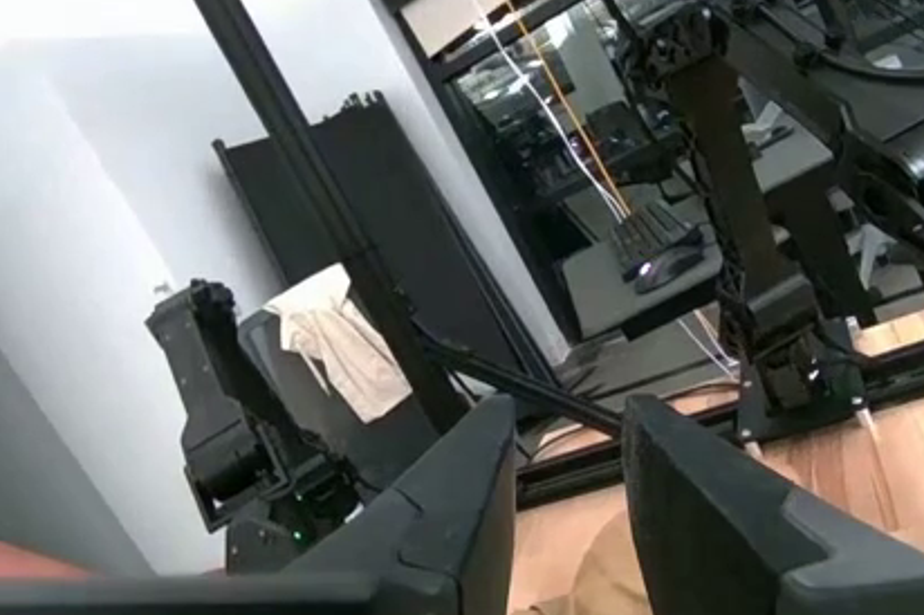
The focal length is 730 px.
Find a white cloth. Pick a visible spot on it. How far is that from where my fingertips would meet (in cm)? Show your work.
Where the fingertips would meet: pixel (580, 423), depth ≈ 10.9 cm
White cloth: pixel (328, 333), depth ≈ 202.7 cm
Forward = object depth - fingertip depth = 202.7 - 10.9 = 191.8 cm
Right of the fingertips ≈ -51.4 cm
Down from the fingertips ≈ 7.7 cm
Straight-line distance = √(forward² + right² + down²) = √(191.8² + (-51.4)² + 7.7²) = 198.7 cm
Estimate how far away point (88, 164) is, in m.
2.995
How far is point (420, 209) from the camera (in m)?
3.542
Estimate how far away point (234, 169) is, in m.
3.305
